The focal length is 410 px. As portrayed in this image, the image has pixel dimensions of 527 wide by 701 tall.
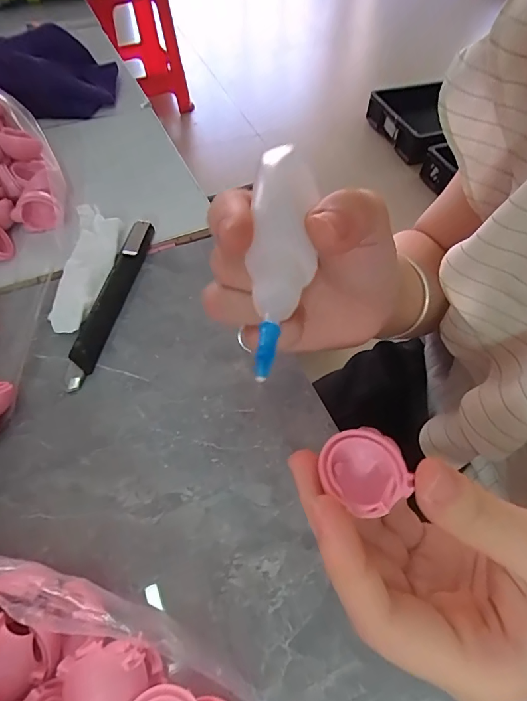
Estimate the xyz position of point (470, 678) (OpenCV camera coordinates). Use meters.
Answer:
(0.060, 0.096, 0.120)

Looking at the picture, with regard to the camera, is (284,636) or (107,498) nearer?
(284,636)

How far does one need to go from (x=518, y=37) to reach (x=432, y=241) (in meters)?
0.15

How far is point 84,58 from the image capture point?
400 millimetres

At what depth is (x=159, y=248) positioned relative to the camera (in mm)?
304

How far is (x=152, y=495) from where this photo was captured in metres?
0.21

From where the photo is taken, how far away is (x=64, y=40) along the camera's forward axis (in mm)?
392

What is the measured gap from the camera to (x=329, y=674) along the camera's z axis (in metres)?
0.17

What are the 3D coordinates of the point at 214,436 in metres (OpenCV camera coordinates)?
(-0.027, 0.047, 0.225)

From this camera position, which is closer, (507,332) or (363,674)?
(363,674)

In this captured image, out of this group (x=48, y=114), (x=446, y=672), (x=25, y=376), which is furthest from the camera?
(x=48, y=114)

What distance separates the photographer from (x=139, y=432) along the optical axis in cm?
22.6

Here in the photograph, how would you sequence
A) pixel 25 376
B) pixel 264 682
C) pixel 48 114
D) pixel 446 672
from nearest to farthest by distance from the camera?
pixel 446 672 < pixel 264 682 < pixel 25 376 < pixel 48 114

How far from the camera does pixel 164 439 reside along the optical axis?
0.734ft

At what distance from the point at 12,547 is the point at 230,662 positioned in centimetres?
11.2

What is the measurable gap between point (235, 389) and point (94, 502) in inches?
3.67

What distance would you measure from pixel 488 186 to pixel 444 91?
0.217 ft

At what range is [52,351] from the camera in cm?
25.0

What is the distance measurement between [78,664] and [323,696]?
96 millimetres

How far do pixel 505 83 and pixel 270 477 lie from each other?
0.25 metres

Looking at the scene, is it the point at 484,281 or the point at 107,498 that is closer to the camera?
the point at 107,498

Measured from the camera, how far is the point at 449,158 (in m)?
1.61

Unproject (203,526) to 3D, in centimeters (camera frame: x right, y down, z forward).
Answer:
(-2.9, 8.5, 20.0)
